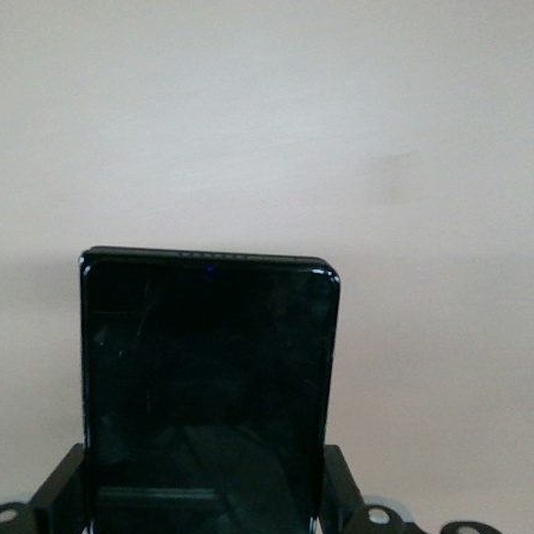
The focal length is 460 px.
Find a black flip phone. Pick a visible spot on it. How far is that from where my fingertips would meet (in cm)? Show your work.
Where the fingertips would meet: pixel (206, 461), depth ≈ 16.4 cm
Black flip phone: pixel (209, 347), depth ≈ 12.4 cm
Ahead = object depth - fingertip depth = 12.4 - 16.4 = -4.0 cm
Right of the fingertips ≈ 0.3 cm
Down from the fingertips ≈ -4.6 cm
Distance = sqrt(ahead^2 + right^2 + down^2) = sqrt((-4.0)^2 + 0.3^2 + (-4.6)^2) = 6.1 cm
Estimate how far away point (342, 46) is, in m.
0.26
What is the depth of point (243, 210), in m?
0.28
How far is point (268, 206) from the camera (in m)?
0.28
